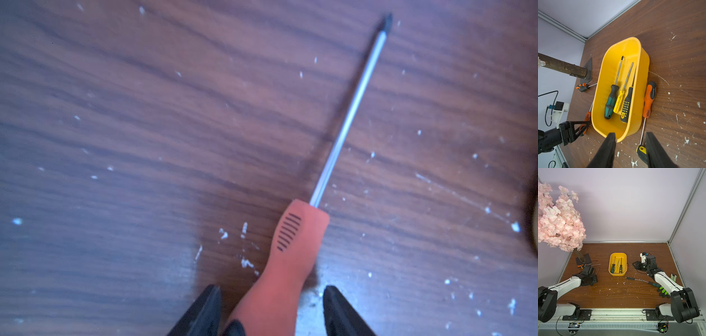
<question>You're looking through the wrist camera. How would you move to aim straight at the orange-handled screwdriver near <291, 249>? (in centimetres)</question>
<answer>Slide 0.9 cm to the right and 2.8 cm up.</answer>
